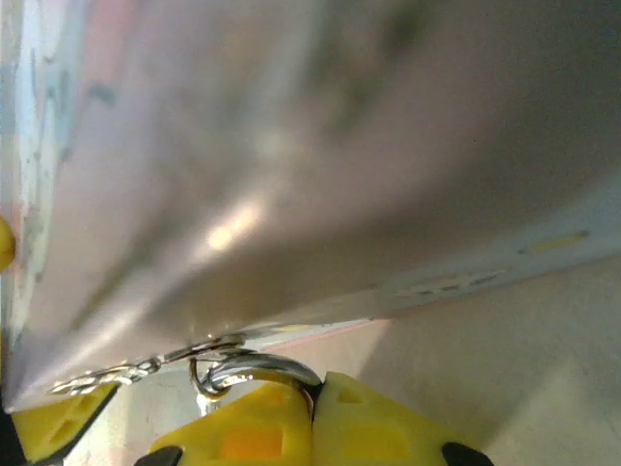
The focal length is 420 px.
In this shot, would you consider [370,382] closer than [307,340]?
Yes

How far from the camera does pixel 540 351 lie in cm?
7.4

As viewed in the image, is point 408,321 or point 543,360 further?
point 408,321

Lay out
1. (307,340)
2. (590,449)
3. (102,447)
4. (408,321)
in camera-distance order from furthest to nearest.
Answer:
(102,447) > (307,340) > (408,321) > (590,449)

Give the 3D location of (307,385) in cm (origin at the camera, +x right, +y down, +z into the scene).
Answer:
(-0.1, 3.1, 8.3)

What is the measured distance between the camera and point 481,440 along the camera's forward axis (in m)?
0.082

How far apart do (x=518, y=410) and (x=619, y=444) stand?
0.015 m

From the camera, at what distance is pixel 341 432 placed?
0.068m

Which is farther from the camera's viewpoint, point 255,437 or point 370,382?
point 370,382

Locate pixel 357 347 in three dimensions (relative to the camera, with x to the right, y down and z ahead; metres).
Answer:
(0.012, 0.030, 0.110)

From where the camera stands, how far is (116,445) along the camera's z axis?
0.997ft

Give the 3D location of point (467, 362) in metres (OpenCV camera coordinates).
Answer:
(0.032, 0.026, 0.085)

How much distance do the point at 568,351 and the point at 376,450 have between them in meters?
0.037

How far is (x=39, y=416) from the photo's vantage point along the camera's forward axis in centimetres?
15.3

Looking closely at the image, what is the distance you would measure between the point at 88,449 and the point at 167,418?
241 mm

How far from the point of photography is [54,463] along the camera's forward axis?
16.1cm

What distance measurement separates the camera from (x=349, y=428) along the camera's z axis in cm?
7.0

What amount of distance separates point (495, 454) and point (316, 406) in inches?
1.44

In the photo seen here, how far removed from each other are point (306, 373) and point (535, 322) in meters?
0.044

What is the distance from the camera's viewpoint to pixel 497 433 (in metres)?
0.080

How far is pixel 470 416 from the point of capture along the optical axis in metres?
0.084

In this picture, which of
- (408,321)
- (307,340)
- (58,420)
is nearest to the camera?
(408,321)
